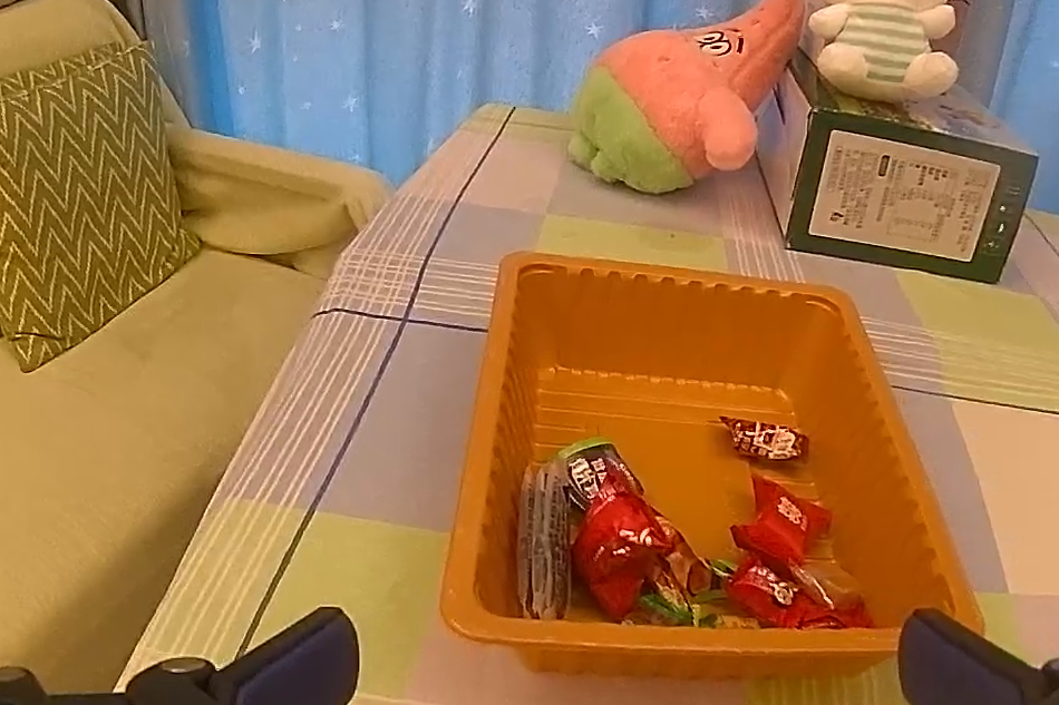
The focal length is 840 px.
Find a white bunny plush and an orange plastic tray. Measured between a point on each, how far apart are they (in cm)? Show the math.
White bunny plush: at (876, 0), depth ≈ 58.9 cm
Orange plastic tray: at (687, 301), depth ≈ 49.4 cm
Offset in the image plane ≈ 31.0 cm
Depth offset = 58.9 − 49.4 = 9.5 cm
Total distance = √(offset in the image plane² + depth offset²) = √(31.0² + 9.5²) = 32.4 cm
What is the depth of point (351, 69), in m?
1.18
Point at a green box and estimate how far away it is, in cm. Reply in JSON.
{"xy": [910, 201], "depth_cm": 64.4}
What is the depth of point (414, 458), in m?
0.43
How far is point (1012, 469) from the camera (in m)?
0.49
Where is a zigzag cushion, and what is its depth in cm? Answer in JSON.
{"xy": [51, 201], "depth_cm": 89.5}
